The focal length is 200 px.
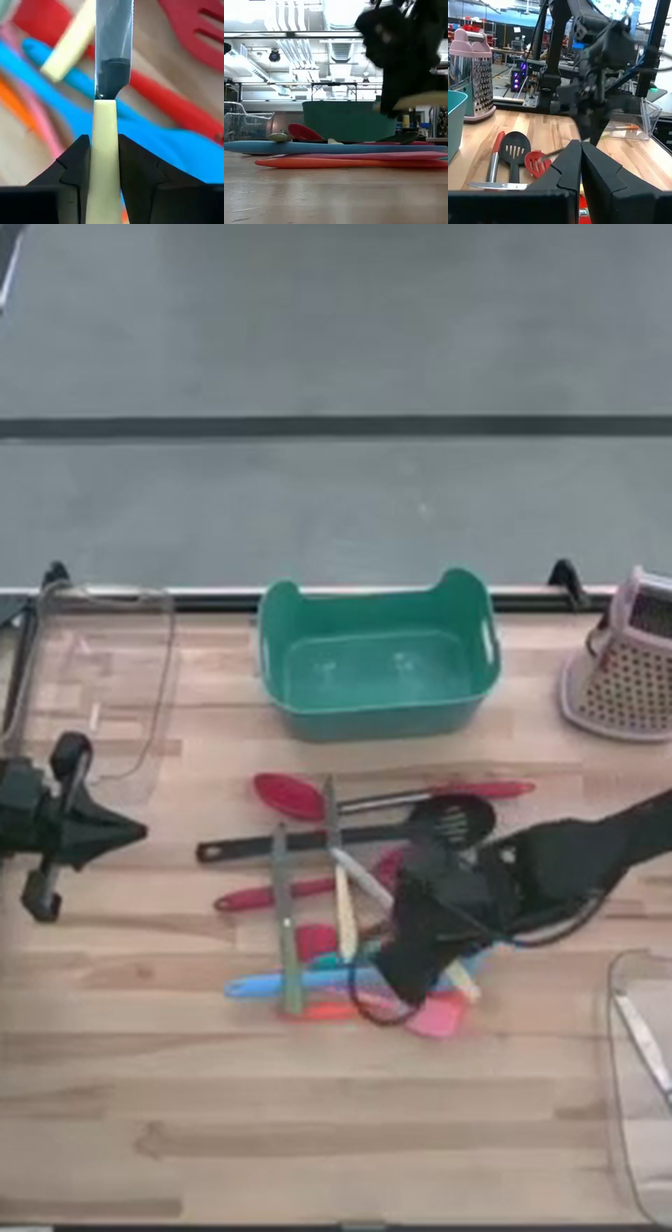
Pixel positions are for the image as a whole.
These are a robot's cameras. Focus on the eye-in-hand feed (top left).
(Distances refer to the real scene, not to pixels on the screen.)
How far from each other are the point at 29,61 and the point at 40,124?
58 mm

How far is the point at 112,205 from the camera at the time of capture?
3.37 inches

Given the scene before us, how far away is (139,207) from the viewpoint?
76mm

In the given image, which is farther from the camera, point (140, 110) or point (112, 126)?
point (140, 110)

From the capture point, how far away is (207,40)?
0.478 feet

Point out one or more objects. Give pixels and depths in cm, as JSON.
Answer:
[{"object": "grey blade", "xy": [111, 31], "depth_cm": 9.8}]

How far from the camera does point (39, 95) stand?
0.538 ft

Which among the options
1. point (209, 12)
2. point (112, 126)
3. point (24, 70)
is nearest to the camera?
point (112, 126)

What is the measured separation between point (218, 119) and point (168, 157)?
0.145ft

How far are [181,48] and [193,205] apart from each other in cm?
13.0

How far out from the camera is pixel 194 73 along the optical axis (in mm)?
152

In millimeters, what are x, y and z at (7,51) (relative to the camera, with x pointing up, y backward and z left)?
(53, -165, 91)

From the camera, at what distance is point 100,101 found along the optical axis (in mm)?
99

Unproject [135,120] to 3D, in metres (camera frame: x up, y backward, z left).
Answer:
(-0.006, -0.156, -0.017)

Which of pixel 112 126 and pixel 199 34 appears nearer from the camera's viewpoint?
pixel 112 126

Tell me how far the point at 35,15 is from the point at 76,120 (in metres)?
0.10

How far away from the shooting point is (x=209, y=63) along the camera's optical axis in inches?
5.51

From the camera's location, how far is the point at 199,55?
14.1 centimetres
